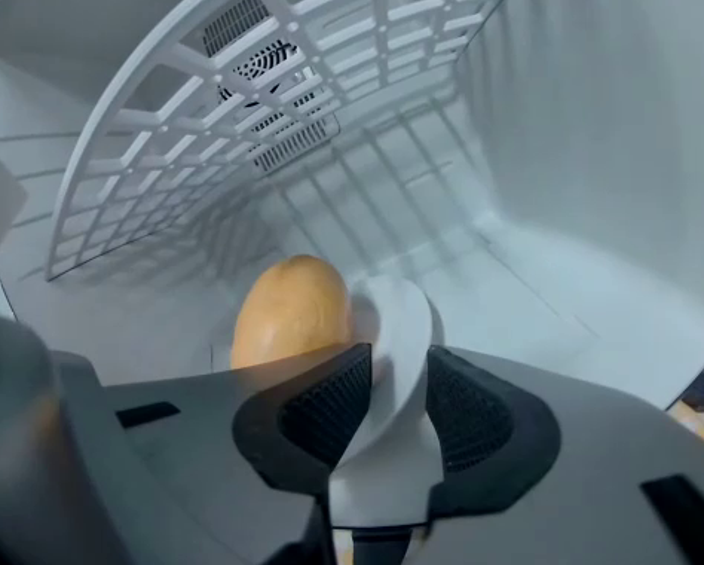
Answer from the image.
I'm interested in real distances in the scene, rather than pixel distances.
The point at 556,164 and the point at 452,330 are 124 mm apart.
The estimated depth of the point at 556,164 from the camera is 86 mm.
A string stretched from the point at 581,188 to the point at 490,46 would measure 105 mm.
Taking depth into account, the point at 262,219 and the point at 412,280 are 172 mm apart.
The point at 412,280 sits 205 mm from the camera.
